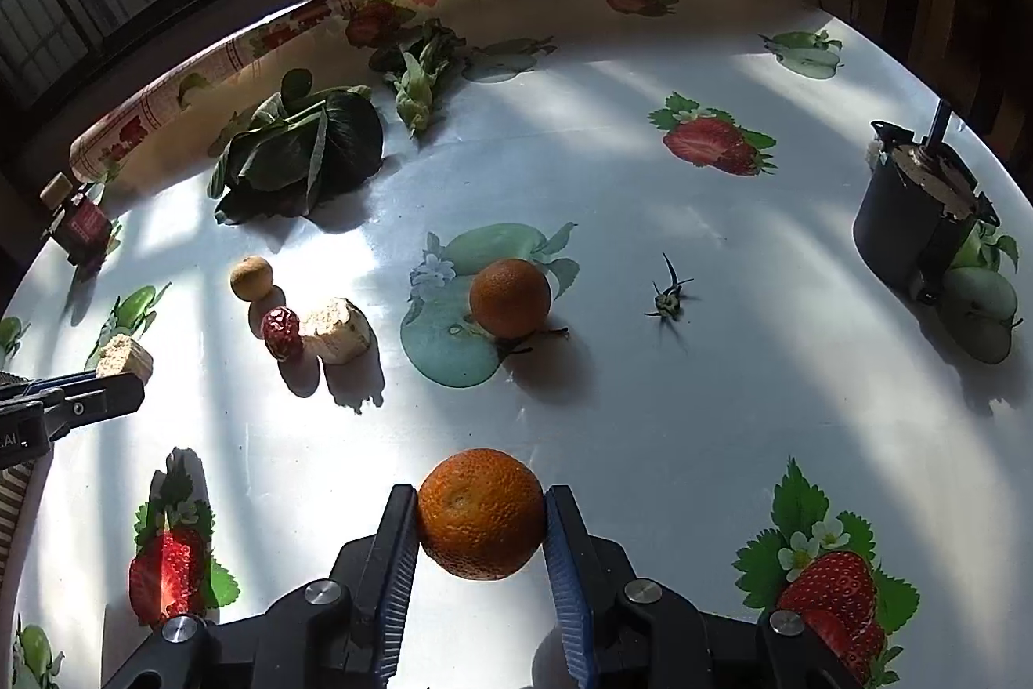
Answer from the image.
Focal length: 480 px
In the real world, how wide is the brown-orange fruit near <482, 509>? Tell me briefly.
I'd estimate 1.2 in.

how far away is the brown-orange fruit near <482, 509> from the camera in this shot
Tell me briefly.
Roughly 4.2 in from the viewpoint.

